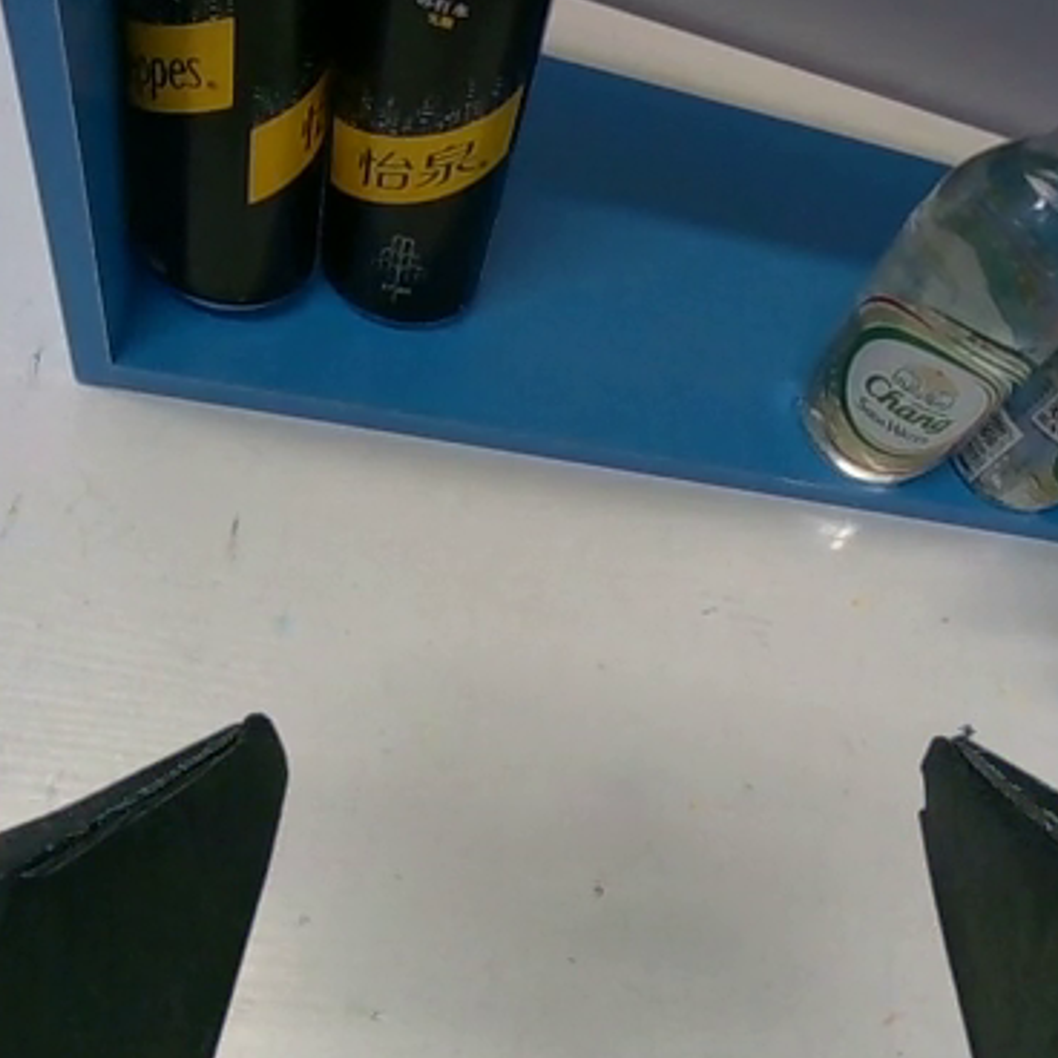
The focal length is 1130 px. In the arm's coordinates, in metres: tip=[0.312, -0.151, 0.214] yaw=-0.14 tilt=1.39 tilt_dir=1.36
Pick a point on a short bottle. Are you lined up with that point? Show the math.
Short bottle: pixel (987, 271)
Spot straight below the gripper: (375, 1001)
Error right in the image ≈ 0.142 m
Error up in the image ≈ 0.204 m
Image right, in the arm's axes = (cos(yaw), sin(yaw)) = (cos(-0.14), sin(-0.14)) = (0.990, -0.140)
Image up, in the arm's axes = (-sin(yaw), cos(yaw)) = (0.140, 0.990)
Move = error right * image right + error up * image up = 0.142 * (0.990, -0.140) + 0.204 * (0.140, 0.990) = (0.169, 0.182) m
New position = tip + move = (0.312, -0.151) + (0.169, 0.182) = (0.481, 0.031) m
Length of the move = sqrt(0.169^2 + 0.182^2) = 0.248 m
Lined up (within 0.02 m)? 0.248 >= 0.02, so no
